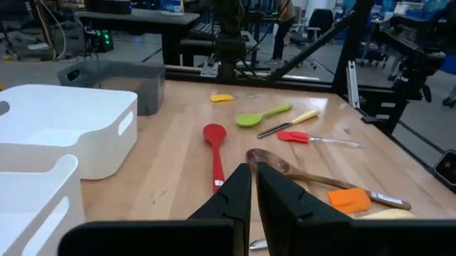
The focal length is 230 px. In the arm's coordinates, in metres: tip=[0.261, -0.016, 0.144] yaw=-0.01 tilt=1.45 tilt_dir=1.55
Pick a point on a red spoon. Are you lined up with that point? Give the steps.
Red spoon: at (214, 142)
Where the gripper would land if it went straight down: below the image
Gap right in the image ≈ -0.025 m
Gap up in the image ≈ 0.260 m
Image right, in the arm's axes = (cos(yaw), sin(yaw)) = (cos(-0.01), sin(-0.01)) = (1.000, -0.010)
Image up, in the arm's axes = (-sin(yaw), cos(yaw)) = (0.010, 1.000)
Move = gap right * image right + gap up * image up = -0.025 * (1.000, -0.010) + 0.260 * (0.010, 1.000) = (-0.022, 0.260) m
New position = tip + move = (0.261, -0.016) + (-0.022, 0.260) = (0.239, 0.244) m
Distance to move = sqrt((-0.022)^2 + 0.260^2) = 0.261 m
Lined up (within 0.02 m)? 0.261 >= 0.02, so no
